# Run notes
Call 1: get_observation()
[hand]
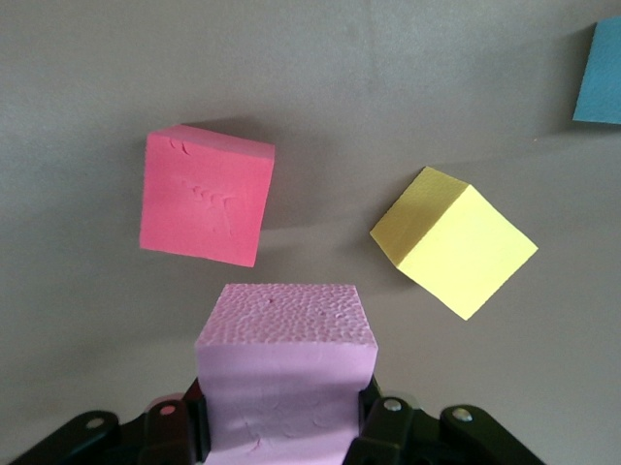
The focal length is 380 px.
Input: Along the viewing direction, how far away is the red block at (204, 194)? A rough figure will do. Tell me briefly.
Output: 191 mm or so.
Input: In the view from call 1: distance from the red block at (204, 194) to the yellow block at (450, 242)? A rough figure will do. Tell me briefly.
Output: Straight line: 137 mm.
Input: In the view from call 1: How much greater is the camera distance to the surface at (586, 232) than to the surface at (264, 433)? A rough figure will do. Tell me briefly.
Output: That's about 157 mm.
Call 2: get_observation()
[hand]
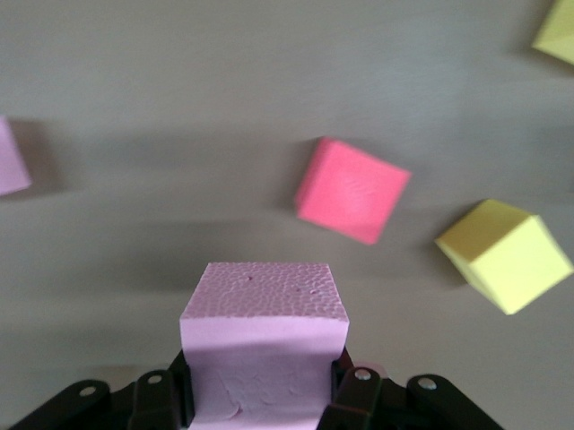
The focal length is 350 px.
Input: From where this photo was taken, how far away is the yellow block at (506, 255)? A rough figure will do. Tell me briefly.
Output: Estimated at 271 mm.
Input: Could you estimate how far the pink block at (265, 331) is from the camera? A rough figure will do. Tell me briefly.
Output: 120 mm.
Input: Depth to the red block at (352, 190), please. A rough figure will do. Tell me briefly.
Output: 254 mm from the camera.
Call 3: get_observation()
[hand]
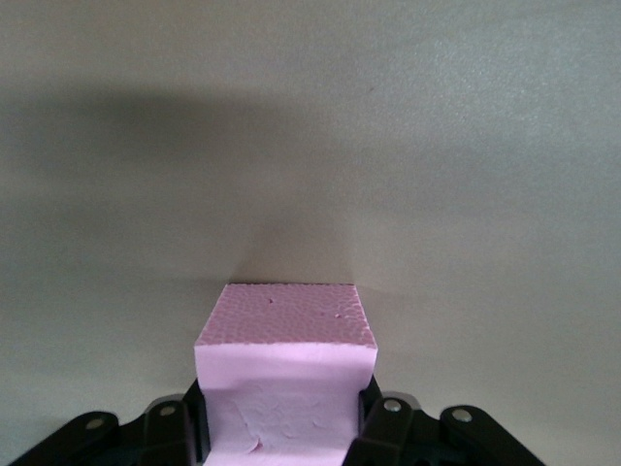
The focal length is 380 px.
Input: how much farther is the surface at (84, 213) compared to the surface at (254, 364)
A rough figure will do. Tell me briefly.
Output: 44 mm more distance.
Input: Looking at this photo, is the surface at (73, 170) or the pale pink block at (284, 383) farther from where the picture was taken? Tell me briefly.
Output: I'd go with the surface at (73, 170).
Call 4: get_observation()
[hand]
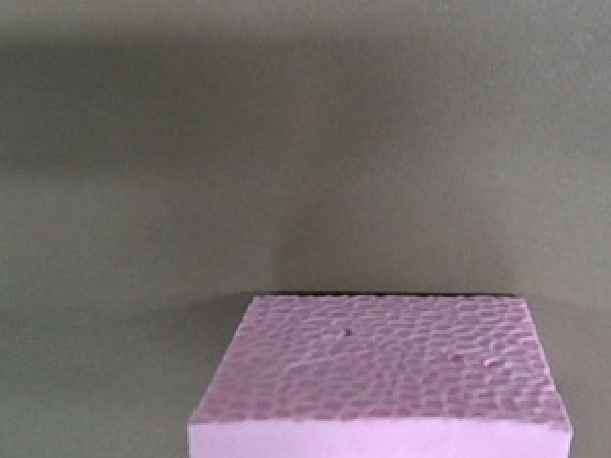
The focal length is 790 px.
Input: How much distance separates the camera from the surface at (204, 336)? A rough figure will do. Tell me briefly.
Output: 191 mm or so.
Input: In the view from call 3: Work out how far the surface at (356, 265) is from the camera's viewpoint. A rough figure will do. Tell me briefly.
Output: Approximately 173 mm.
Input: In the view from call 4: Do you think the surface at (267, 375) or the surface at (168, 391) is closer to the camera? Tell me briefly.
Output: Pretty sure it's the surface at (267, 375).
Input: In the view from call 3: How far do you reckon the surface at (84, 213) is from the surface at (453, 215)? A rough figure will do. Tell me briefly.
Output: About 163 mm, straight-line.
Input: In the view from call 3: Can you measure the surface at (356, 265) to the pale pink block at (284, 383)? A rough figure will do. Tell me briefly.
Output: Close to 67 mm.
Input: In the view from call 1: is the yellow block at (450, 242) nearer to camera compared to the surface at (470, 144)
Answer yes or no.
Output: yes
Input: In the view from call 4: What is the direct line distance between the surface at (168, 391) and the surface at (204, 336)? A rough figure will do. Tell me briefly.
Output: Approximately 17 mm.
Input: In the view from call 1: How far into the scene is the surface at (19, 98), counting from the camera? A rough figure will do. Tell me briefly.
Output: Its depth is about 220 mm.
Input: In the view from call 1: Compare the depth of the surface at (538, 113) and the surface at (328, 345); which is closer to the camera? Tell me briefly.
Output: That would be the surface at (328, 345).
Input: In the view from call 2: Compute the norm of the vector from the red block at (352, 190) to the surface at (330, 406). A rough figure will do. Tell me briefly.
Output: Straight line: 180 mm.
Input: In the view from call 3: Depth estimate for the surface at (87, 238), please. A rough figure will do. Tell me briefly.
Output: Maybe 168 mm.
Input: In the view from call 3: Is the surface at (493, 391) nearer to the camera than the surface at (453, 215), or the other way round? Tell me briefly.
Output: The surface at (453, 215) is nearer.
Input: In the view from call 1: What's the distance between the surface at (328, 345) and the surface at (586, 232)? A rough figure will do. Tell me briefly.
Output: Around 260 mm.
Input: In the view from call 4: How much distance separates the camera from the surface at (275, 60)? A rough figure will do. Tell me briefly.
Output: About 168 mm from the camera.
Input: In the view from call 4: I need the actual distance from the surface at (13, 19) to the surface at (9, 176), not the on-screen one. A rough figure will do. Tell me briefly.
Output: 34 mm
